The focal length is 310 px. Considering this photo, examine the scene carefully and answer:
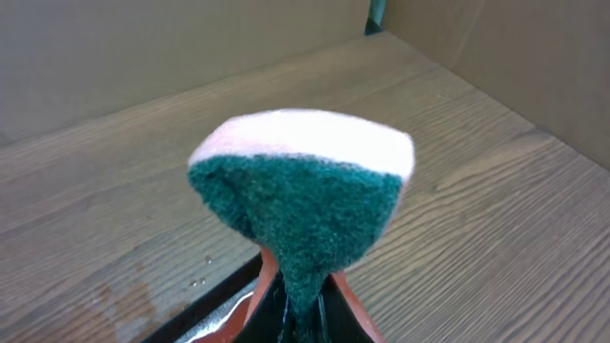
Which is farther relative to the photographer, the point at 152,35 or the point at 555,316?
the point at 152,35

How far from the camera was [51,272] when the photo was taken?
0.33 metres

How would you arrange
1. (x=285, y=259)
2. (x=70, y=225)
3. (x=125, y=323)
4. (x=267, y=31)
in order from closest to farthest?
1. (x=285, y=259)
2. (x=125, y=323)
3. (x=70, y=225)
4. (x=267, y=31)

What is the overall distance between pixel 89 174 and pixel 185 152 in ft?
0.42

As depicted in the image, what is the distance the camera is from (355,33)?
66.3 cm

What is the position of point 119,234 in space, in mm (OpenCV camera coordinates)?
(-214, 76, 359)

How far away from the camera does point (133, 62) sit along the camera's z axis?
0.46 meters

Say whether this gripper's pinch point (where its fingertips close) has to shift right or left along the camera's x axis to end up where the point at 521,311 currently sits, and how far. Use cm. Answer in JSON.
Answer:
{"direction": "right", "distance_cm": 22.9}

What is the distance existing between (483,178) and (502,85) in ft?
0.67

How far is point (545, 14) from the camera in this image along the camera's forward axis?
43.8cm

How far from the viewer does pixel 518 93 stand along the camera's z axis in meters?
0.51

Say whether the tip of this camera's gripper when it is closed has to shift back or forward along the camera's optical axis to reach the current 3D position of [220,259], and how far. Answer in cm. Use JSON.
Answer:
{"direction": "forward", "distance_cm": 24.9}

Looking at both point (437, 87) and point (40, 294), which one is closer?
point (40, 294)

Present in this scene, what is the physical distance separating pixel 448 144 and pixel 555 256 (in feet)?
0.64

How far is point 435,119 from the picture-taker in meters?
0.51

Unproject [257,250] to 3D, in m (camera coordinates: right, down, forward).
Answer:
(-0.051, 0.091, 0.353)

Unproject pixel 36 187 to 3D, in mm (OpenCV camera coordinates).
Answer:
(-346, 22, 399)

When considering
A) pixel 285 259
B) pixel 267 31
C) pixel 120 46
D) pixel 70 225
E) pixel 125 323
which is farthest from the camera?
pixel 267 31

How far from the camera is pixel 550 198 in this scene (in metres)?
0.41

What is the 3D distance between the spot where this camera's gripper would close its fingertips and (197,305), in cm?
22.1

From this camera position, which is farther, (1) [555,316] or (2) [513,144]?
(2) [513,144]

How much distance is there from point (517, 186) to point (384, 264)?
0.770 ft

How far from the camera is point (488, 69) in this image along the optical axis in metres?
0.53

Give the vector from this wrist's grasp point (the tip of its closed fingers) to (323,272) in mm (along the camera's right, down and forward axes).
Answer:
(6, -9, -16)

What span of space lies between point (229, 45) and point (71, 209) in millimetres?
339

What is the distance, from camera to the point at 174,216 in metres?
0.38
